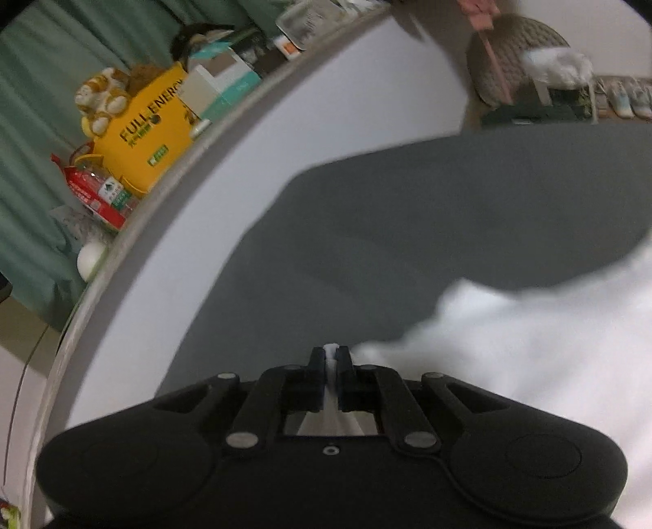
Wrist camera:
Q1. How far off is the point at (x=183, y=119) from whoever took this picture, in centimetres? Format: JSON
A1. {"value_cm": 67.6}

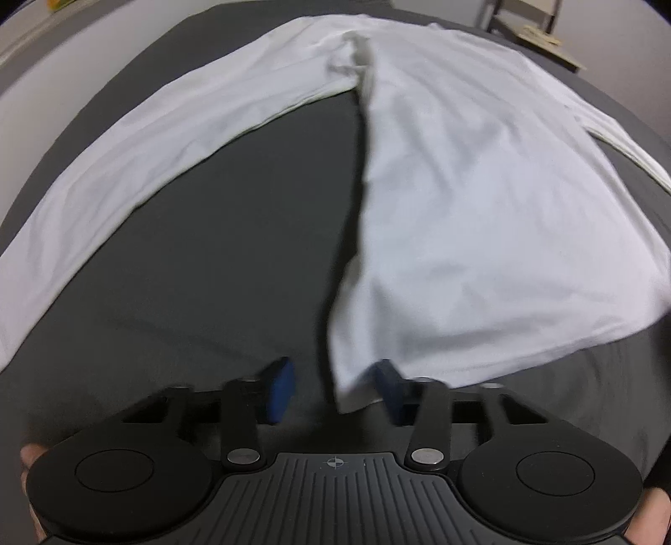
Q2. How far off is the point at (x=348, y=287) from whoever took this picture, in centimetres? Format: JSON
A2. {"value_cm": 15.6}

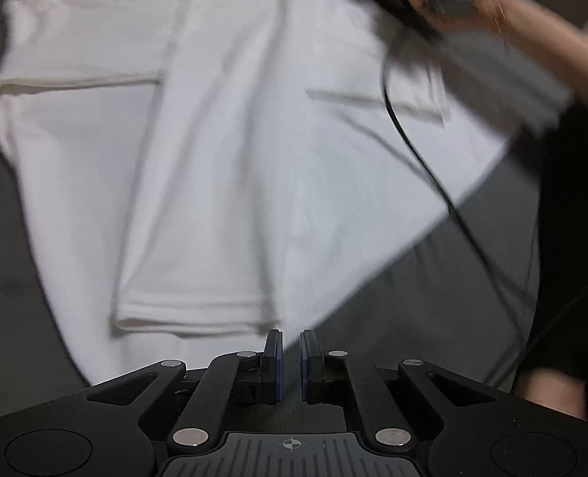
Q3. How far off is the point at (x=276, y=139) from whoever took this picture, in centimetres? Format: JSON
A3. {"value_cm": 23.7}

